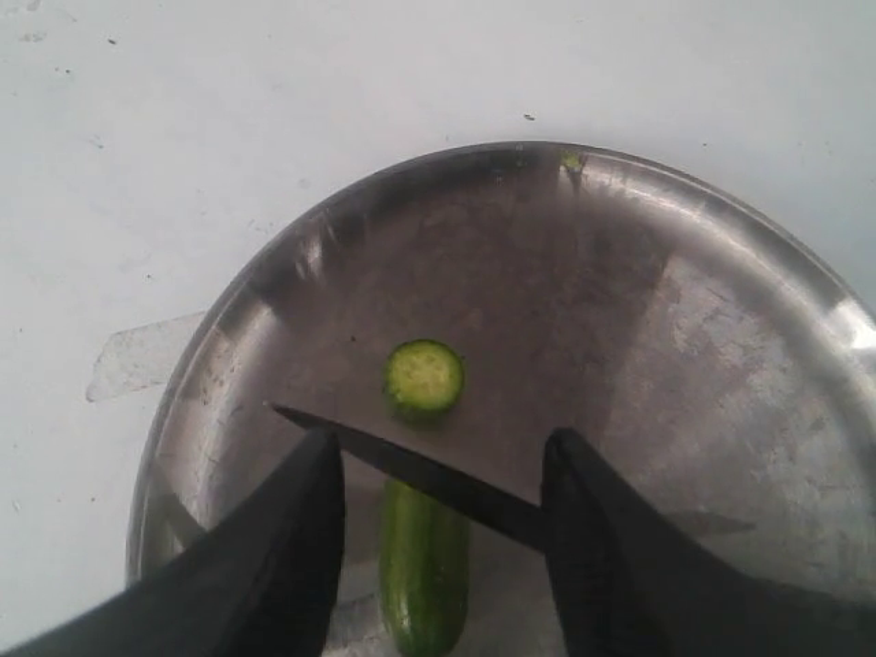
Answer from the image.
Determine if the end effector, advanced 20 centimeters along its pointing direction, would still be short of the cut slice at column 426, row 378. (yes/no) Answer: no
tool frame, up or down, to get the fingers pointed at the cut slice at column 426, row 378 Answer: down
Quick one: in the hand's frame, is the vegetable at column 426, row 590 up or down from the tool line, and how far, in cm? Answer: down: 6 centimeters
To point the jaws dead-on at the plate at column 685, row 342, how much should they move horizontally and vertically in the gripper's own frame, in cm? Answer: right: 9 centimeters, down: 3 centimeters
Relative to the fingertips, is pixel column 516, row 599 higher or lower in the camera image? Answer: lower
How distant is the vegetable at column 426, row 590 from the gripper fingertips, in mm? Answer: ~64 millimeters
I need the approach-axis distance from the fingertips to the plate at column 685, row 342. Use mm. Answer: ~119 millimeters
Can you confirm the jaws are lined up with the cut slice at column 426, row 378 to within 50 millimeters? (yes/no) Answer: yes
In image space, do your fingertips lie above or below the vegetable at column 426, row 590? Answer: above
